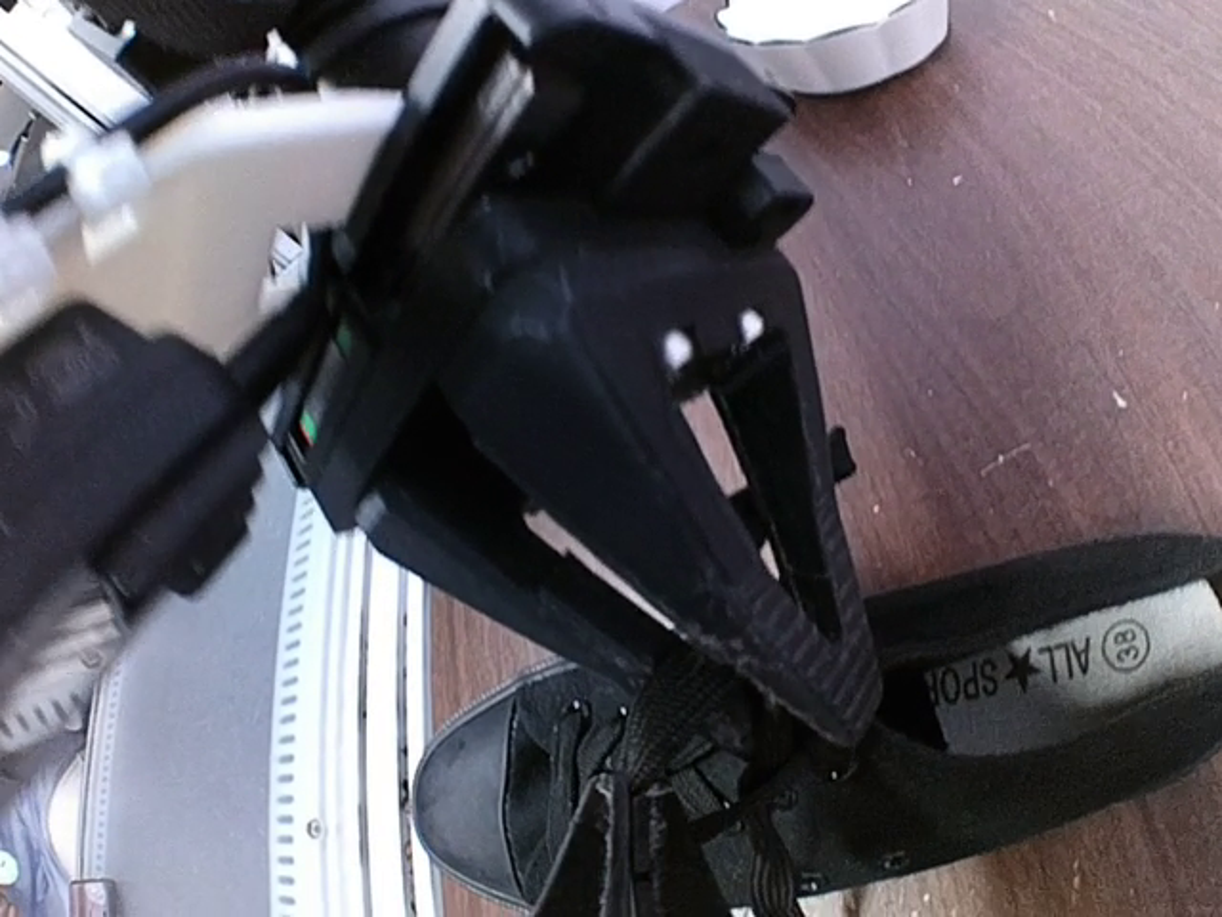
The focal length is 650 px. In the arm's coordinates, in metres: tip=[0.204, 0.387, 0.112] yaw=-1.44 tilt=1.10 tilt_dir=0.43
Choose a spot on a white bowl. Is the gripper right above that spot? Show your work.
White bowl: at (841, 39)
Going straight down, the gripper lands at: (729, 809)
Error right in the image ≈ 0.096 m
Error up in the image ≈ 0.299 m
Image right, in the arm's axes = (cos(yaw), sin(yaw)) = (cos(-1.44), sin(-1.44)) = (0.130, -0.991)
Image up, in the arm's axes = (-sin(yaw), cos(yaw)) = (0.991, 0.130)
Move = error right × image right + error up × image up = 0.096 × (0.130, -0.991) + 0.299 × (0.991, 0.130) = (0.309, -0.056) m
Goal = tip + move = (0.204, 0.387) + (0.309, -0.056) = (0.513, 0.331) m
Length of the move = √(0.309² + (-0.056)²) = 0.314 m
Lined up (within 0.02 m)? 0.314 ≥ 0.02, so no
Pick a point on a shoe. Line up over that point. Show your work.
Shoe: at (480, 805)
Going straight down, the gripper lands at: (729, 809)
Error right in the image ≈ -0.082 m
Error up in the image ≈ 0.004 m
Image right, in the arm's axes = (cos(yaw), sin(yaw)) = (cos(-1.44), sin(-1.44)) = (0.130, -0.991)
Image up, in the arm's axes = (-sin(yaw), cos(yaw)) = (0.991, 0.130)
Move = error right × image right + error up × image up = -0.082 × (0.130, -0.991) + 0.004 × (0.991, 0.130) = (-0.007, 0.082) m
Goal = tip + move = (0.204, 0.387) + (-0.007, 0.082) = (0.197, 0.469) m
Length of the move = √((-0.007)² + 0.082²) = 0.082 m
Lined up already (within 0.02 m)? 0.082 ≥ 0.02, so no
